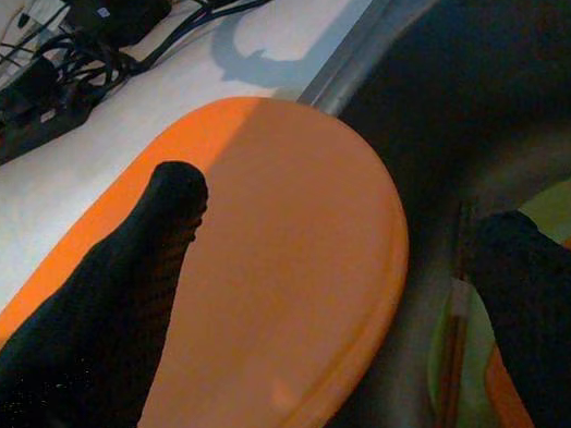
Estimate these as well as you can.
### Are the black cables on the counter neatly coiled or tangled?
Tangled

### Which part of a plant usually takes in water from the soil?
The roots

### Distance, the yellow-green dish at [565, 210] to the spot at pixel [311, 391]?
about 28.0 cm

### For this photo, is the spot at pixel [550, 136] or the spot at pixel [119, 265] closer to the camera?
the spot at pixel [119, 265]

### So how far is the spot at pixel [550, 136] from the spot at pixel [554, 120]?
about 1.3 cm

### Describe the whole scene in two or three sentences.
Two dark, textured gripper fingers reach over a smooth orange object with a rounded end, which lies at the edge of a metal sink. Inside the sink are a green dish and some thin brown sticks. On the white counter at the upper left there is a tangle of black cables and dark electrical items.

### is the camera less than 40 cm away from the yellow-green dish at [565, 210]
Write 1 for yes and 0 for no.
1

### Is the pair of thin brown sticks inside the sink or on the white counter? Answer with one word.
Sink

